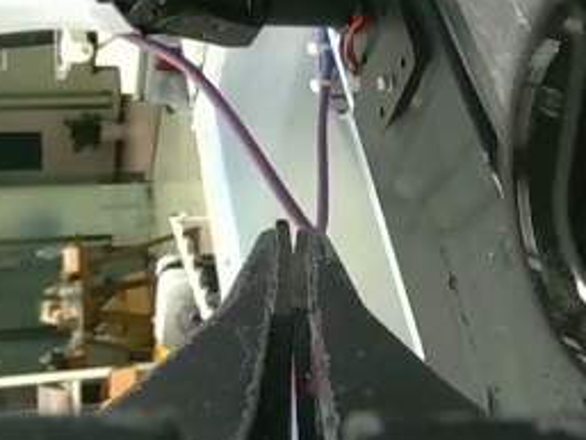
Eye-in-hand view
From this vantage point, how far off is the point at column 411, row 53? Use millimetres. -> ~453 mm
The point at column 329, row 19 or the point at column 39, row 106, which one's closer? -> the point at column 329, row 19
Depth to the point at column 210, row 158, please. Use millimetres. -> ~1036 mm
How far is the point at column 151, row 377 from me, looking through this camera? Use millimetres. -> ~91 mm
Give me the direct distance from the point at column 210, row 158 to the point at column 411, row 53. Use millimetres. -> ~603 mm
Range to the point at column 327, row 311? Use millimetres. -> ~107 mm
